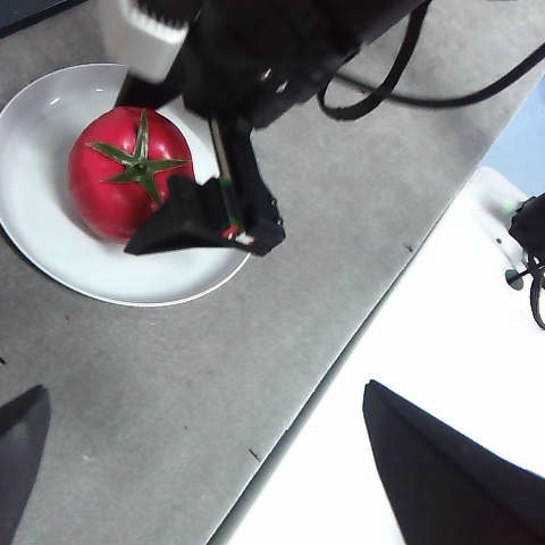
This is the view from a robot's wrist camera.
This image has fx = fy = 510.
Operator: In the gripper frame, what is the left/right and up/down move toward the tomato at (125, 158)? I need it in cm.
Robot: left by 5 cm, up by 3 cm
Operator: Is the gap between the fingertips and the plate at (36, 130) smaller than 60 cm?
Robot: yep
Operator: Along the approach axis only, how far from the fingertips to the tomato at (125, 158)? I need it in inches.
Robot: roughly 7 in
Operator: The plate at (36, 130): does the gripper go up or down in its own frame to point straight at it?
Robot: up
